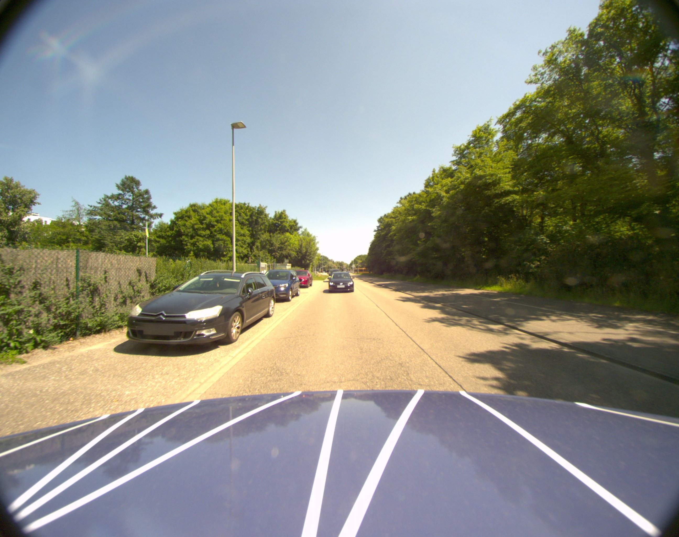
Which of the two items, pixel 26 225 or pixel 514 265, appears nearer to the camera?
pixel 514 265

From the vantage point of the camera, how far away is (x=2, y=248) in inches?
1958

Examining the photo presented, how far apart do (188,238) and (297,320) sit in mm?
34741

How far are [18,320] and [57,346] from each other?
2.39 ft

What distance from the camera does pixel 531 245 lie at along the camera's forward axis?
56.2 feet

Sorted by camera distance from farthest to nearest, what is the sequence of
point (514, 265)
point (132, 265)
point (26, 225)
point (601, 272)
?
1. point (26, 225)
2. point (514, 265)
3. point (601, 272)
4. point (132, 265)

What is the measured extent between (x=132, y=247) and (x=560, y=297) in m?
56.3

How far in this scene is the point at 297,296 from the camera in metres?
14.2

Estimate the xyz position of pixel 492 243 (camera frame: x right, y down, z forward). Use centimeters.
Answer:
(1463, -262, 2295)

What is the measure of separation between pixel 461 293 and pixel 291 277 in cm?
1023

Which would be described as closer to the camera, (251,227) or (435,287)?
(435,287)

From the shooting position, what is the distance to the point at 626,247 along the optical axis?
33.8 ft

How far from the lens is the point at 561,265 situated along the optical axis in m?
12.3

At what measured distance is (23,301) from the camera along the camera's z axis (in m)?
3.96

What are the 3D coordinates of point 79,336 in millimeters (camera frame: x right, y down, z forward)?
(-5335, 1326, 4862)

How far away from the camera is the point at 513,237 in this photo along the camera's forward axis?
18.7 meters

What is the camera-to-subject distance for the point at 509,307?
9327mm

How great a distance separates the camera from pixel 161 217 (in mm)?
47734

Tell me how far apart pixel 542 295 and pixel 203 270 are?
14.9m

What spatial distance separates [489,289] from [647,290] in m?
6.29

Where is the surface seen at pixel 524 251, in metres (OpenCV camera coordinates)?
(12.89, -1.36, 16.72)

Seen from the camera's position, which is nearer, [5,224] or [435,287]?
[435,287]

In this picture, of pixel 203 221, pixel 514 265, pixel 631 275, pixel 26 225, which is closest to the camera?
pixel 631 275
